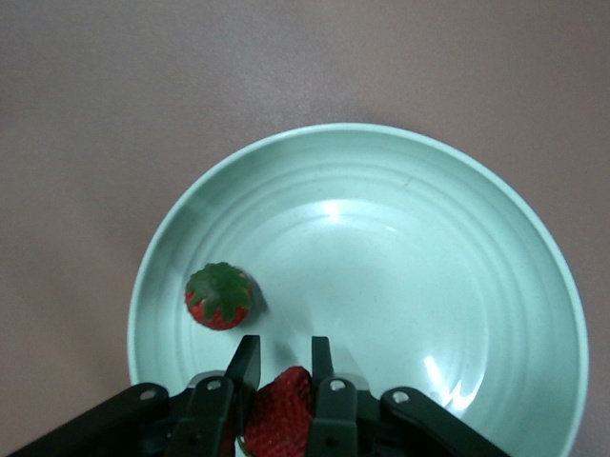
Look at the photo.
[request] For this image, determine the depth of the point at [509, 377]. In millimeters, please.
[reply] 167
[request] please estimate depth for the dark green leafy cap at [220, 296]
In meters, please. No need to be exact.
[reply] 0.17
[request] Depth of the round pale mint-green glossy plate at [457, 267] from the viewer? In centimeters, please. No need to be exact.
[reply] 17
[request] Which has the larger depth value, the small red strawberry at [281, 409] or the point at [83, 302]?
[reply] point at [83, 302]
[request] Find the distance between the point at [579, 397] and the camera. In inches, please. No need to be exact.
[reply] 6
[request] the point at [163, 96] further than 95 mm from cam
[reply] yes
